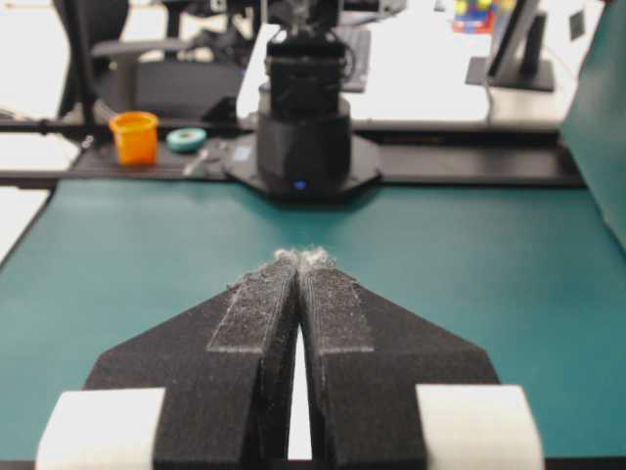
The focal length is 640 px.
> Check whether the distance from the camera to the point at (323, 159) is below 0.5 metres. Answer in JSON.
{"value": false}
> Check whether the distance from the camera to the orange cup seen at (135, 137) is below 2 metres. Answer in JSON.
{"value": true}
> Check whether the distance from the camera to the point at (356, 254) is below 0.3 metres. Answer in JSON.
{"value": false}
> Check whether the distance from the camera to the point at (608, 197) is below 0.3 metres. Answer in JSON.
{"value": false}
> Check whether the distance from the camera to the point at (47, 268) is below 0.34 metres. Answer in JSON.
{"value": false}
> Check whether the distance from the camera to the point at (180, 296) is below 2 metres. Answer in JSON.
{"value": true}
